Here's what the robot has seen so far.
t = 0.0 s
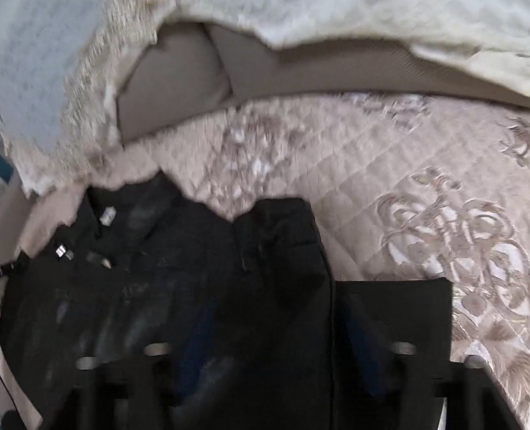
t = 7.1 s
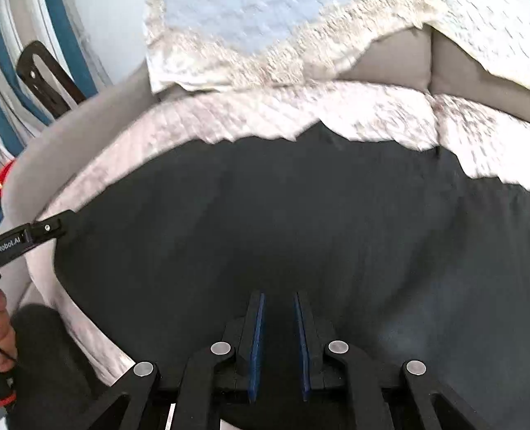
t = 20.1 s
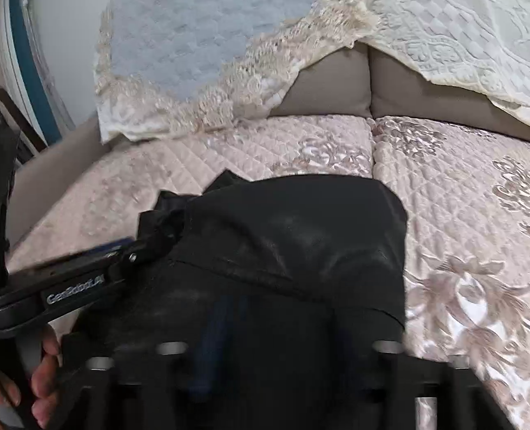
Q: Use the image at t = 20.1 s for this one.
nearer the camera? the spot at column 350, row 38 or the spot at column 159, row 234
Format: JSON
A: {"result": "spot at column 159, row 234"}
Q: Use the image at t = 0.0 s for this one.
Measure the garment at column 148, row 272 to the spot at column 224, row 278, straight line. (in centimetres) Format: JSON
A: {"result_cm": 8.7}
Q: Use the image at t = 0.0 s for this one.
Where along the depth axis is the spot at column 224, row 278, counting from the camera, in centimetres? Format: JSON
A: {"result_cm": 17.2}
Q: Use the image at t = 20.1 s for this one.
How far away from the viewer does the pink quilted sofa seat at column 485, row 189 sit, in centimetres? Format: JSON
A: {"result_cm": 22.2}
